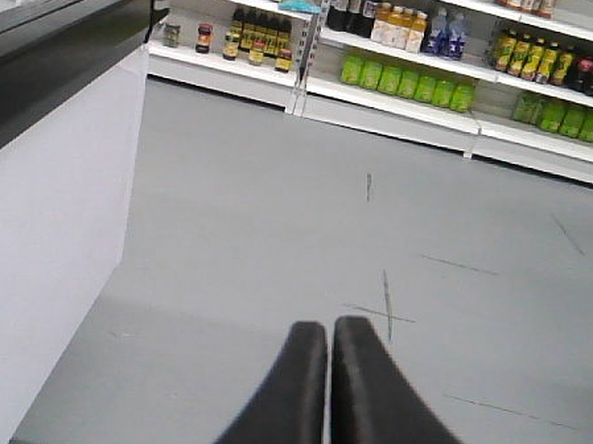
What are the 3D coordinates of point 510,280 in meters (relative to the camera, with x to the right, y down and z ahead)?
(0.709, 0.196, 2.142)

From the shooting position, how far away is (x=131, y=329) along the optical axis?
59.10 inches

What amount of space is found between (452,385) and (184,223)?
899mm

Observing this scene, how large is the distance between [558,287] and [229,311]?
1183mm

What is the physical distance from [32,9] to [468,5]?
271.5cm

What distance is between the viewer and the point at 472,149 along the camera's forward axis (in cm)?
318.3

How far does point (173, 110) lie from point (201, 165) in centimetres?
54.3

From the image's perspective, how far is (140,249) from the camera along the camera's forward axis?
179.8 centimetres

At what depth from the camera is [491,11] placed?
2.962 meters

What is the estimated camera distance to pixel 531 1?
3.021 metres

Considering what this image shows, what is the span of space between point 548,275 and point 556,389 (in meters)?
0.657

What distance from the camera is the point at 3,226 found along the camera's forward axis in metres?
0.611

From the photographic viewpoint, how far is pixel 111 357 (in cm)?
140.9

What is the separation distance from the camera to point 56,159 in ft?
2.321

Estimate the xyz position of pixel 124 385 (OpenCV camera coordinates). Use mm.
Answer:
(-343, 327, 1348)

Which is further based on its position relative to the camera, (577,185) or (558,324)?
(577,185)

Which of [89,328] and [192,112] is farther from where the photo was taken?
[192,112]

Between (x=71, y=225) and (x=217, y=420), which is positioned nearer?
(x=71, y=225)

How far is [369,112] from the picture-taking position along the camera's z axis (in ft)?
10.226

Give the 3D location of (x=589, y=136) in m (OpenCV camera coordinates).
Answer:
(1.532, -0.445, 3.338)

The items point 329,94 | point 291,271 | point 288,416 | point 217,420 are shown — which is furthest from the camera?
point 329,94

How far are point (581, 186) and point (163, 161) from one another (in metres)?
2.108

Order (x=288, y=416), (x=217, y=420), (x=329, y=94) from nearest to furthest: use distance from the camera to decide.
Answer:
(x=288, y=416)
(x=217, y=420)
(x=329, y=94)
